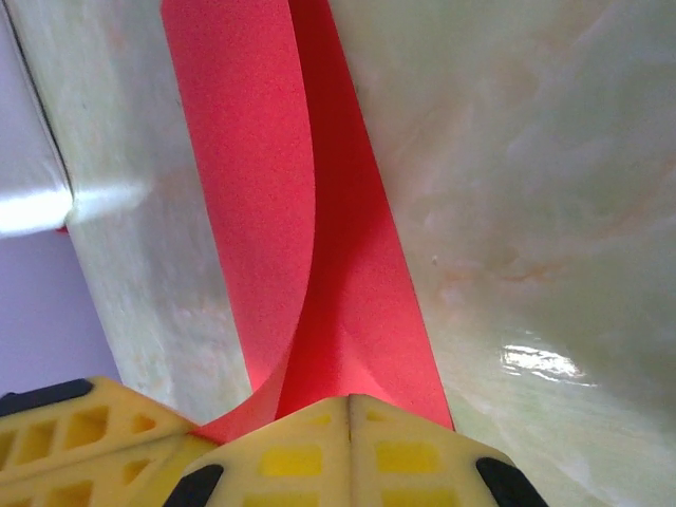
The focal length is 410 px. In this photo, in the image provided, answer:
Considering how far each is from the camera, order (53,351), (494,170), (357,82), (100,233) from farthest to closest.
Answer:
1. (53,351)
2. (100,233)
3. (357,82)
4. (494,170)

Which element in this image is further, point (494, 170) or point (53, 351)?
point (53, 351)

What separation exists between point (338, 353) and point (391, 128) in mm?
81

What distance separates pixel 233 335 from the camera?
0.230 meters

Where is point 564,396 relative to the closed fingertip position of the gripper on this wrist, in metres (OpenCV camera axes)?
(0.050, -0.004, 0.001)

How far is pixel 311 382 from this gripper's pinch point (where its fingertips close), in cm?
6.4

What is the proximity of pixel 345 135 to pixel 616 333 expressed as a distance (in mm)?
83

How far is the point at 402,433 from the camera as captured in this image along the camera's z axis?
0.237 ft

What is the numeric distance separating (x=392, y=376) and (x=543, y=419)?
0.048m

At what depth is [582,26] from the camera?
0.072 metres

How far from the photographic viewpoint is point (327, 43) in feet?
0.378

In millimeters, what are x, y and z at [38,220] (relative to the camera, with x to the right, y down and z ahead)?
(-362, -41, 487)

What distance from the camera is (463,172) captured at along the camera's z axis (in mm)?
97

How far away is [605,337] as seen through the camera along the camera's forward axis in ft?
0.275

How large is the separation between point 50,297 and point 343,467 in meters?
0.709

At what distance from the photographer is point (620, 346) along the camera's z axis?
8.2cm

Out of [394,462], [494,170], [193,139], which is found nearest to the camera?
[394,462]

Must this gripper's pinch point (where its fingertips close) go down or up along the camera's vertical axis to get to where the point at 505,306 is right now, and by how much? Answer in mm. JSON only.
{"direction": "up", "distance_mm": 24}

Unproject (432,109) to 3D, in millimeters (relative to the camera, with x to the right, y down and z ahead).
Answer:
(22, -35, 98)

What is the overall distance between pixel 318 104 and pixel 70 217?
526 mm

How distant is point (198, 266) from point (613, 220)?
8.40 inches

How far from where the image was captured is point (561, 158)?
0.264 ft

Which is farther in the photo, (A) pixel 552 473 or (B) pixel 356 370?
(B) pixel 356 370

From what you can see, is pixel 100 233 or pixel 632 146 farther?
pixel 100 233

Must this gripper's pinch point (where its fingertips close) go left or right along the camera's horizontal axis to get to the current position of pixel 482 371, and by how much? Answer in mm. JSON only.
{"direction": "right", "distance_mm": 36}

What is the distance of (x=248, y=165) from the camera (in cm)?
16.5

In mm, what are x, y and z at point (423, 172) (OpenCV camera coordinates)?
(21, -21, 106)
